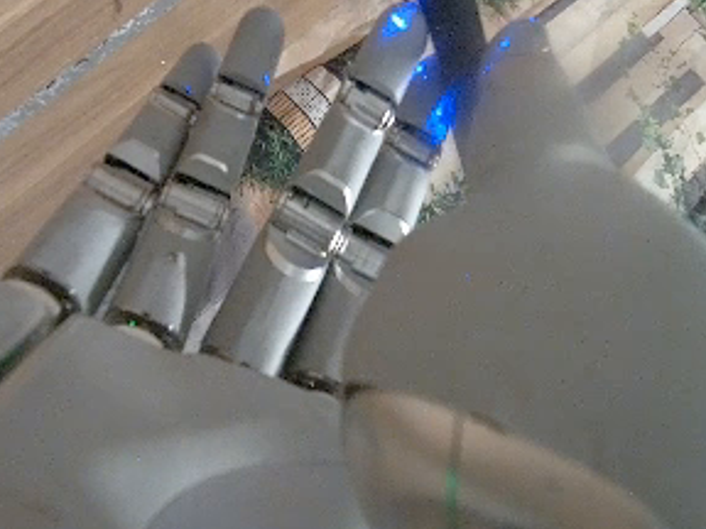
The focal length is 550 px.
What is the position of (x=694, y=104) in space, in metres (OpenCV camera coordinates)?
(0.431, -0.195, 0.771)

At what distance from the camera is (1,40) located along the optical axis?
0.222 m

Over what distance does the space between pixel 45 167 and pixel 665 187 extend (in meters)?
0.693

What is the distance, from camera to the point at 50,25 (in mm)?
242

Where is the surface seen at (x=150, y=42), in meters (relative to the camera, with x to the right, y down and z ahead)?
(-0.135, -0.136, 0.339)

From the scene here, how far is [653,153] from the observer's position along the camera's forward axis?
28.76 inches

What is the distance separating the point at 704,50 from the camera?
79.7cm

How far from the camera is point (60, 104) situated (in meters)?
0.307

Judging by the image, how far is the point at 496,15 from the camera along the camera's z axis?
2.267ft

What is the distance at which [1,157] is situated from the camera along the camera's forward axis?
299mm

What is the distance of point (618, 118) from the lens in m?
0.724

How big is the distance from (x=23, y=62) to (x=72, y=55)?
34 mm

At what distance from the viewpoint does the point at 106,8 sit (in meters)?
0.270

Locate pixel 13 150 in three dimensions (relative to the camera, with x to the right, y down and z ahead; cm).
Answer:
(-20.8, -6.4, 30.4)
